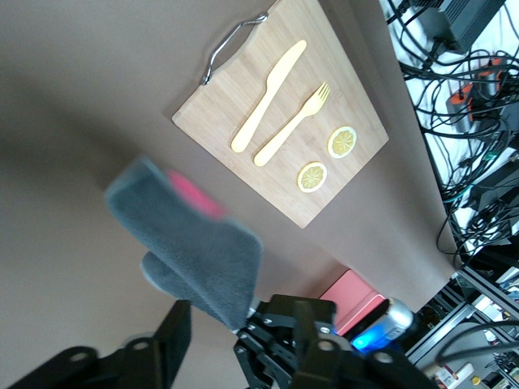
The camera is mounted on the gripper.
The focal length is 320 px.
distance left right from fingers to the grey cloth @ x=212, y=255 (centimetres)? Answer in JSON. Count right as positive.
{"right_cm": -4.5}

Along the tool's pointing axis, how far past the tip is the grey cloth @ x=212, y=255 (centimetres)? Answer in JSON.
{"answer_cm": 17.8}

